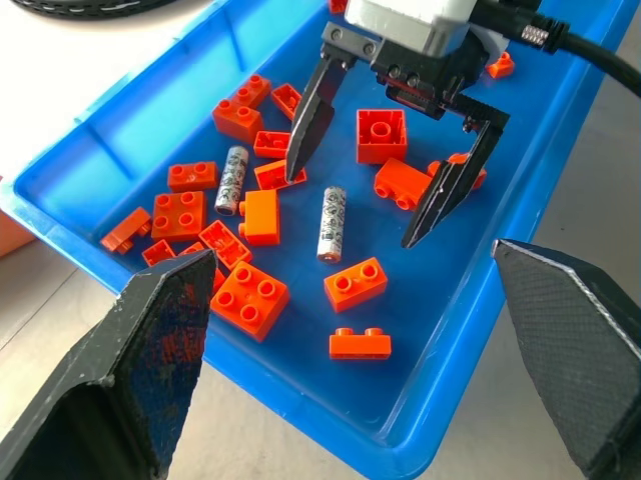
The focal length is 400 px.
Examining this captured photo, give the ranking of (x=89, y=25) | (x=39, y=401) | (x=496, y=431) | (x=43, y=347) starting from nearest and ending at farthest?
(x=39, y=401) < (x=496, y=431) < (x=43, y=347) < (x=89, y=25)

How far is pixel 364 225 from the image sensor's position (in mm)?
231

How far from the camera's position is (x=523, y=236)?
168 mm

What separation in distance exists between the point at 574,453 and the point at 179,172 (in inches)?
9.44

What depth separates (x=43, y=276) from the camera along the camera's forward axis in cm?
23.1

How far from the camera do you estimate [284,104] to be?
27.4 cm

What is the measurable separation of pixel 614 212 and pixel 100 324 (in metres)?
0.271

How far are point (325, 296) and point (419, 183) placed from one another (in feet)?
0.279

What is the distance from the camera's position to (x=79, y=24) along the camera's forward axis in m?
0.351

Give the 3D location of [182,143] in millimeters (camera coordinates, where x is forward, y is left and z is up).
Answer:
(265, 92, 66)

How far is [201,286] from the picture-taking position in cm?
8.9

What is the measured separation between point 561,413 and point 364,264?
0.132 meters

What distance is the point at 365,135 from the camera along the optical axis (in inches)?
9.73

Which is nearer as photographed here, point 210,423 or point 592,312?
point 592,312

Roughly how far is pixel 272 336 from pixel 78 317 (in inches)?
4.34

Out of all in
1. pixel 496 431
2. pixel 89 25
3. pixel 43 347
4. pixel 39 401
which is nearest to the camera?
pixel 39 401

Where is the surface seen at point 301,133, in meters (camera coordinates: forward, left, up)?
(0.220, 0.010, 0.060)

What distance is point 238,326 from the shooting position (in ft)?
0.641

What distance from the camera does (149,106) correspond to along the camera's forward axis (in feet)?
0.773

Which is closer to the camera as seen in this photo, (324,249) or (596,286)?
(596,286)

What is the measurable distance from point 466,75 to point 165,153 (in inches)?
7.35

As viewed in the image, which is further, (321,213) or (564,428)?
(321,213)

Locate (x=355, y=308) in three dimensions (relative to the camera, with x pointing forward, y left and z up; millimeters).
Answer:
(208, -18, -35)
